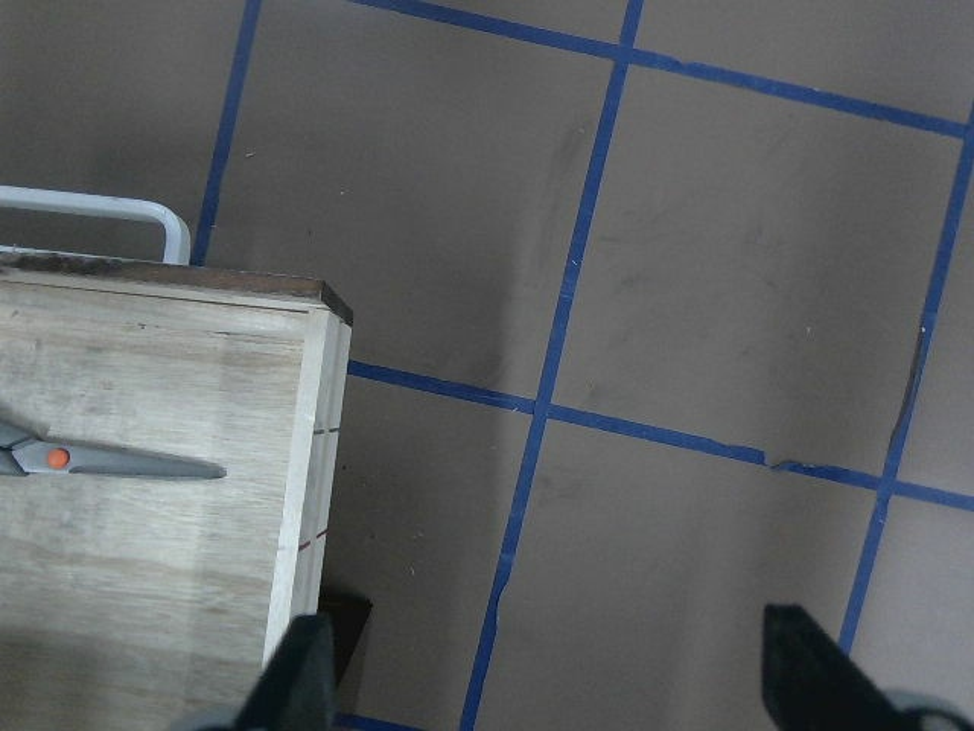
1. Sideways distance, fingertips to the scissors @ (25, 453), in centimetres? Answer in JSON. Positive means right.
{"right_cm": -24.8}
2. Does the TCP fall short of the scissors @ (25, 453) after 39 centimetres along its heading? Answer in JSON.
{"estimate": false}
